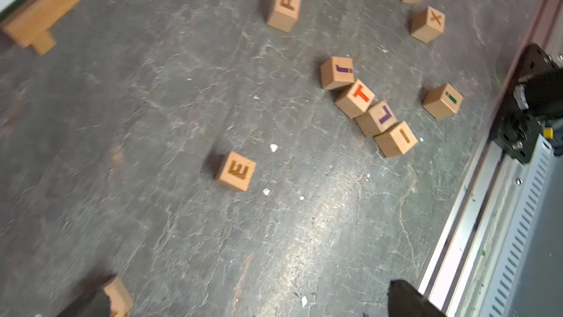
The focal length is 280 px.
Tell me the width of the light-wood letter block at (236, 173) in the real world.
0.032 metres
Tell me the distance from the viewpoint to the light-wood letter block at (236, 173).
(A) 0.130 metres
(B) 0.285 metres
B
